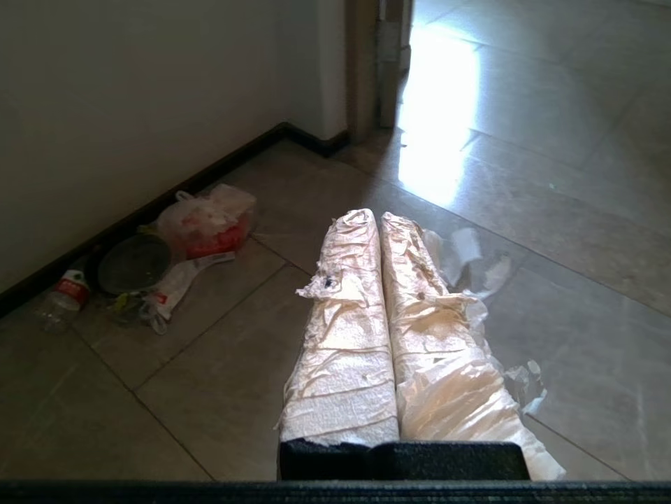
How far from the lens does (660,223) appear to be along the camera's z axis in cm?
106.4

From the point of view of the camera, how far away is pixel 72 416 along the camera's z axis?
77.5 cm

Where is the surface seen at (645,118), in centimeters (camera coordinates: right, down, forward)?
(97.2, -41.8, 140.4)

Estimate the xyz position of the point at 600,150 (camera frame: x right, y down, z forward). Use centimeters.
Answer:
(75.7, -28.8, 128.1)

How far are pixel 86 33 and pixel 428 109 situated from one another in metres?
0.998

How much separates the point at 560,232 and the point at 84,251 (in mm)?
1091

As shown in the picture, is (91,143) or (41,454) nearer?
(41,454)

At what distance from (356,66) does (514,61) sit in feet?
2.801

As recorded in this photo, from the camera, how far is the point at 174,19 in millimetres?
939

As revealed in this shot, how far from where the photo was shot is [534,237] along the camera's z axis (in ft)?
3.434

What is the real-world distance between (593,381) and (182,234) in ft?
2.828

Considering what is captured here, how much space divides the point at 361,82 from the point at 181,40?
483 mm

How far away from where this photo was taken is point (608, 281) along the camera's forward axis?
0.949 meters

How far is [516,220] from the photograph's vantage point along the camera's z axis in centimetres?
108.7

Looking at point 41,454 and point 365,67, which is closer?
point 41,454

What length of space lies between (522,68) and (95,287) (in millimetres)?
1590

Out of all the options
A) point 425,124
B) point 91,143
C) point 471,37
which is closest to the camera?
point 91,143

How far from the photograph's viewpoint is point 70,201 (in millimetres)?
942

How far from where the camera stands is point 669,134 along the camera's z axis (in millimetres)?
1338

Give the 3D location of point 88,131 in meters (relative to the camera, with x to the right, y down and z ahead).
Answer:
(-0.495, -0.242, 0.905)

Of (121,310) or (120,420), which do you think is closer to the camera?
(120,420)

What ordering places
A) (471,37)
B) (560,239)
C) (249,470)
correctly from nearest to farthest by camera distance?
(249,470), (560,239), (471,37)

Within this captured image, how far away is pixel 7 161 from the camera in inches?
32.16
